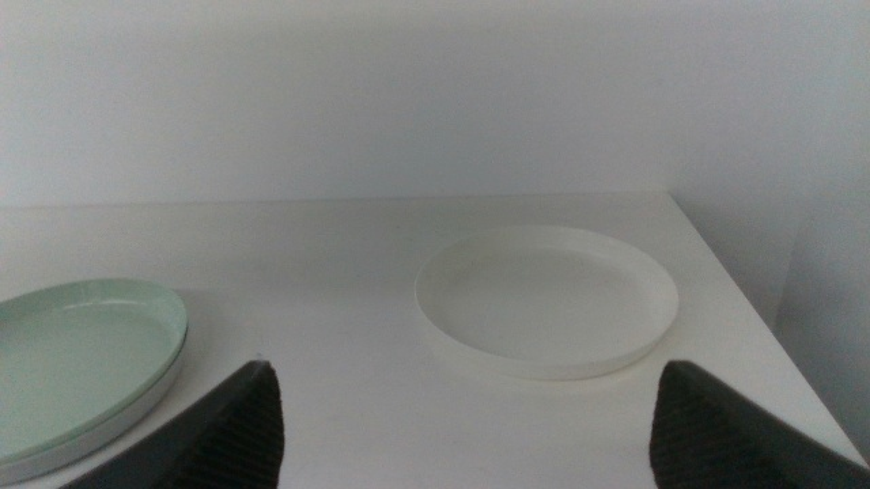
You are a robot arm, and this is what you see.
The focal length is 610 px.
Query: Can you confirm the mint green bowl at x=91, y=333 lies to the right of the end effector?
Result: No.
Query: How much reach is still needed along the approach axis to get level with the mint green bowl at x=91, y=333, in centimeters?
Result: 29.6 centimeters.
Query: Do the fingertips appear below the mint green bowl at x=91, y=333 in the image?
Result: Yes.
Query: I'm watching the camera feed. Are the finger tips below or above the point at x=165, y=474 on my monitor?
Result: Above.
